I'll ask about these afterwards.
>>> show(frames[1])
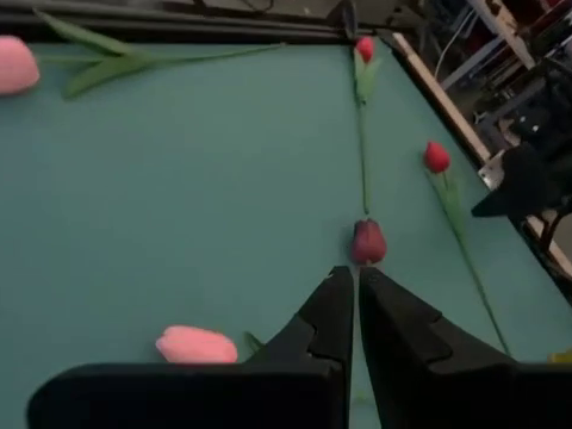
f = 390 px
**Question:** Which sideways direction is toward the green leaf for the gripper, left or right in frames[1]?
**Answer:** left

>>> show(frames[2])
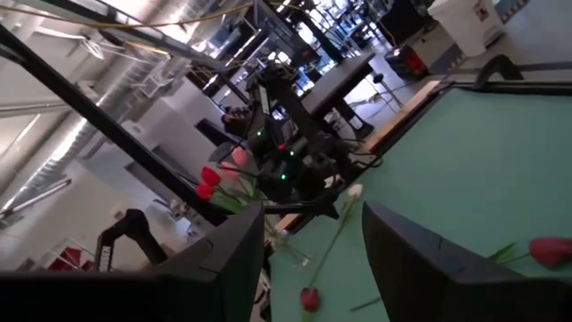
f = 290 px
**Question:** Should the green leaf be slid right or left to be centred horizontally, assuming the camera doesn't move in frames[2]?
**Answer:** left

